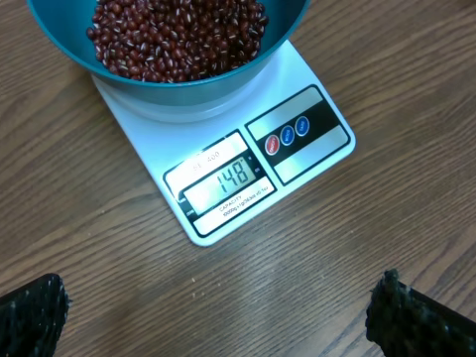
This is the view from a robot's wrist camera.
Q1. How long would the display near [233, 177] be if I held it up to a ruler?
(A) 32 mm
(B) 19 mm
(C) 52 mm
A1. C

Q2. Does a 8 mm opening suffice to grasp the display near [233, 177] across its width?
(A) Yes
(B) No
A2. B

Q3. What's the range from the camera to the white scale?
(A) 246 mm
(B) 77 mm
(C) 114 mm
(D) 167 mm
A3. A

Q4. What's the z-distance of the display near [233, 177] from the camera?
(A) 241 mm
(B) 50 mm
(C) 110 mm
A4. A

